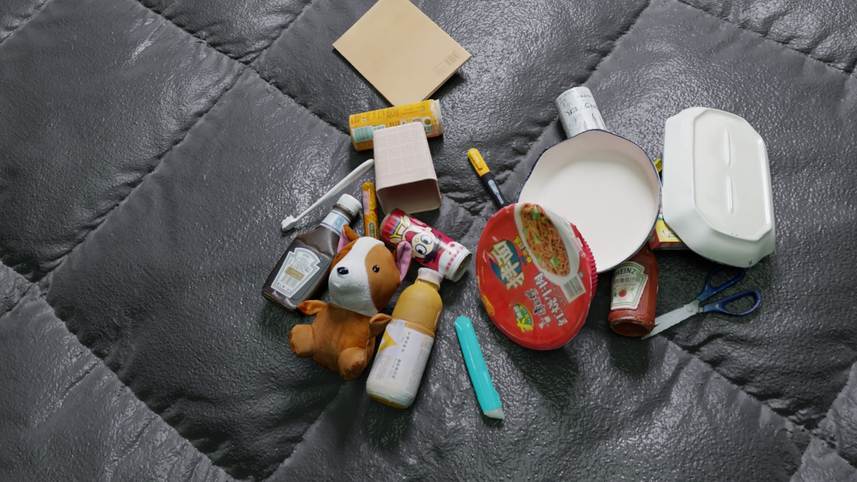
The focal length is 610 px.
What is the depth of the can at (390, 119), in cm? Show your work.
Edge pixels: (350, 134), (442, 116)
True size across the line of sight ≈ 14.8 cm
Apparent size = √((442 - 350)² + (134 - 116)²) = 94 px
Depth = focal length · true size / apparent size = 610 · 14.8 / 94 = 96.0 cm
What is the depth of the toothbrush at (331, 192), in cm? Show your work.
Edge pixels: (281, 228), (372, 159)
True size across the line of sight ≈ 17.6 cm
Apparent size = √((372 - 281)² + (228 - 159)²) = 114 px
Depth = focal length · true size / apparent size = 610 · 17.6 / 114 = 94.2 cm
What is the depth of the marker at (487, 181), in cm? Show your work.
Edge pixels: (470, 148), (504, 207)
True size across the line of sight ≈ 10.3 cm
Apparent size = √((504 - 470)² + (207 - 148)²) = 68 px
Depth = focal length · true size / apparent size = 610 · 10.3 / 68 = 92.4 cm
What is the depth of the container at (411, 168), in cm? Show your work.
Edge pixels: (394, 126), (412, 214)
True size across the line of sight ≈ 13.5 cm
Apparent size = √((412 - 394)² + (214 - 126)²) = 90 px
Depth = focal length · true size / apparent size = 610 · 13.5 / 90 = 91.5 cm
